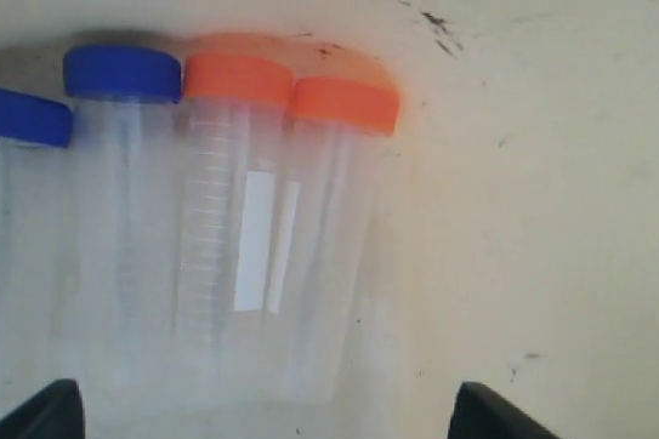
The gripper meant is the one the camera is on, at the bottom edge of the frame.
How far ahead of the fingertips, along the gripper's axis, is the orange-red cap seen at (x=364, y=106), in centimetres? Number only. 9.4
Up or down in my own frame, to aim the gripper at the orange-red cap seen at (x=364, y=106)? up
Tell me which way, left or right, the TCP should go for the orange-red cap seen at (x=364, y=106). right
